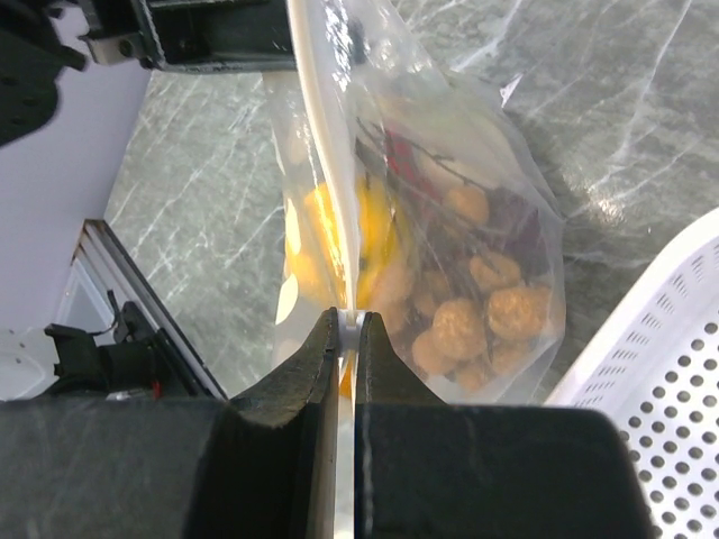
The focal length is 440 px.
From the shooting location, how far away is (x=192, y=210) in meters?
0.560

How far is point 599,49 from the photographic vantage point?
11.54 inches

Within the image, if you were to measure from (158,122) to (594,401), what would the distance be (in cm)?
62.3

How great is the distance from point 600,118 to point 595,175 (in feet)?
0.126

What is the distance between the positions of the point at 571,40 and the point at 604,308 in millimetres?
186

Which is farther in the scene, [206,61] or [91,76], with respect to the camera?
[91,76]

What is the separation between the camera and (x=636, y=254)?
0.278 metres

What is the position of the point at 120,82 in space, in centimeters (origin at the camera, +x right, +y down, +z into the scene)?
(-36.1, -27.0, 63.8)

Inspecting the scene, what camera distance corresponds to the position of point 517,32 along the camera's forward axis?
32.5 centimetres

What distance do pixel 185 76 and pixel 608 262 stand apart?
553 millimetres

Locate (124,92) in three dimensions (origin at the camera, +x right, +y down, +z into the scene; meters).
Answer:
(-0.361, -0.259, 0.648)

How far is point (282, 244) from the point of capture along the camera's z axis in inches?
18.23

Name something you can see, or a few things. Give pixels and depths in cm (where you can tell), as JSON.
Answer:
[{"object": "yellow fruit", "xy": [320, 225]}, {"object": "white zipper", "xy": [326, 146], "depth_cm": 13.2}]

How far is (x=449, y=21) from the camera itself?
1.172 feet

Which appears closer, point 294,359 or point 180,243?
point 294,359

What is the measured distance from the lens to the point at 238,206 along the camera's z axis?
19.95 inches

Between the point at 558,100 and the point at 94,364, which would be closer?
the point at 558,100

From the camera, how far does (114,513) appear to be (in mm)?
29
